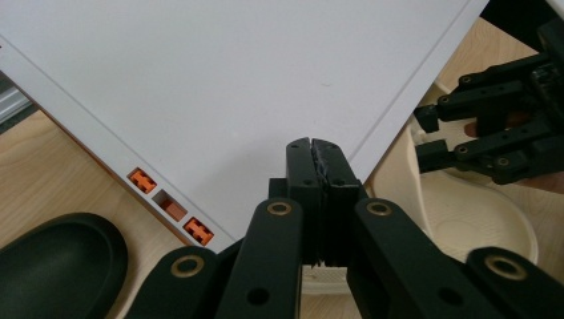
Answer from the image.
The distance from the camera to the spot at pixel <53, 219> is 22 centimetres.
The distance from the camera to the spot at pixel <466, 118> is 23 centimetres.
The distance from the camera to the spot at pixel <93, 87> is 11 centimetres.
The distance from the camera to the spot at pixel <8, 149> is 26 centimetres.
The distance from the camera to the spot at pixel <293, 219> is 7 centimetres.
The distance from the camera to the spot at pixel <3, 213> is 24 centimetres.
